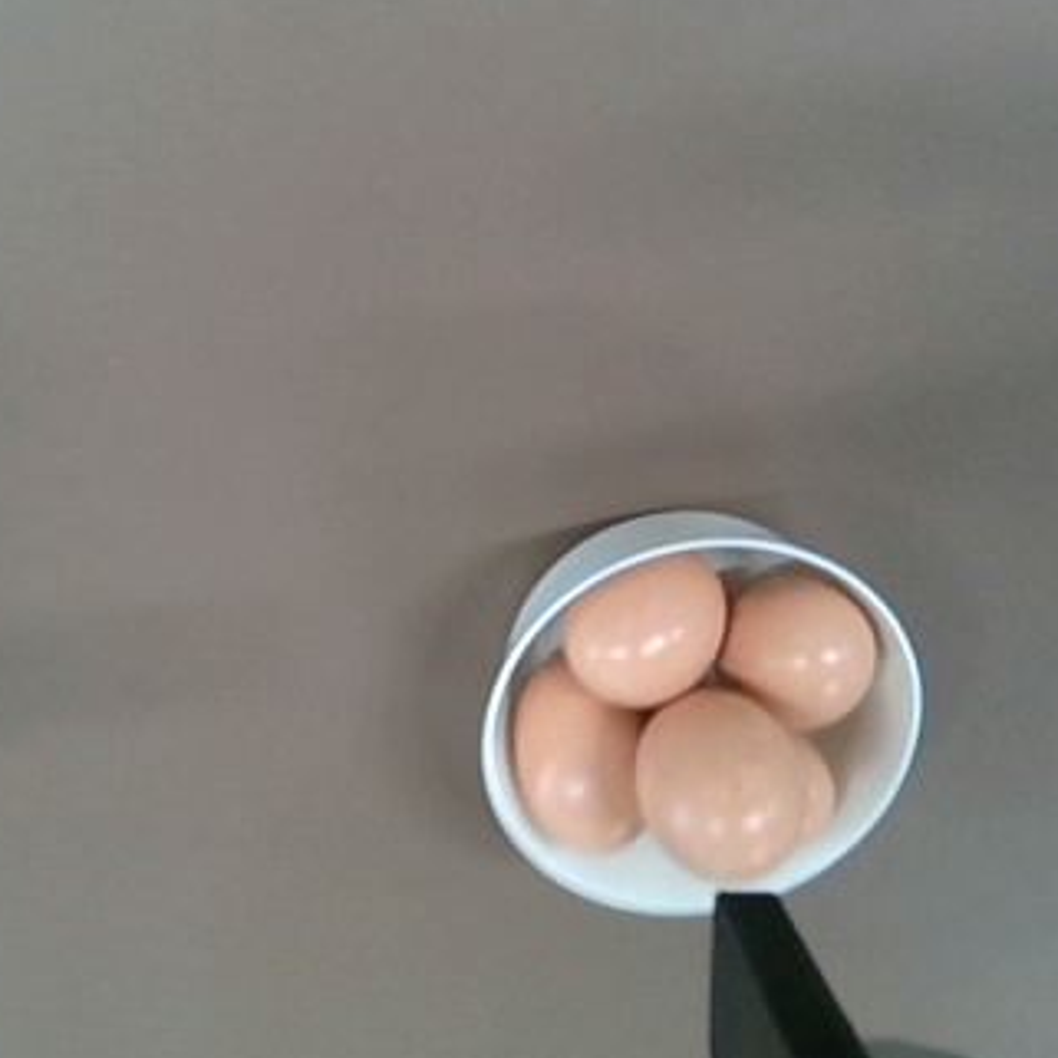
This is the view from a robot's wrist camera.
the brown egg near column 647, row 627 width estimate (centimeters): 4.5
depth of the bowl (centimeters): 35.4
the brown egg near column 647, row 627 distance to camera (centimeters): 32.5
